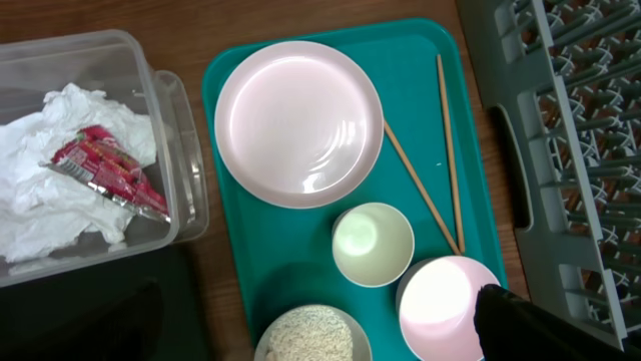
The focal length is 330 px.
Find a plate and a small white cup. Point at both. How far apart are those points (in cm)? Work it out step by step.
Plate: pixel (298, 123), depth ~ 37.1 cm
Small white cup: pixel (373, 235), depth ~ 37.5 cm
Difference in the image plane ~ 15.3 cm
Depth difference = 37.5 - 37.1 = 0.4 cm
Straight-line distance = sqrt(difference in the image plane**2 + depth difference**2) = sqrt(15.3**2 + 0.4**2) = 15.3 cm
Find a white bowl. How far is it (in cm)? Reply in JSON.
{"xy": [444, 281], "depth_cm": 38.2}
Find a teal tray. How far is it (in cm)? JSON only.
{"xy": [290, 277], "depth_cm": 37.2}
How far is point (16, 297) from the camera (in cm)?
34.1
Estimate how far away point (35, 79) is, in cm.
29.8
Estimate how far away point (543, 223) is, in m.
0.357
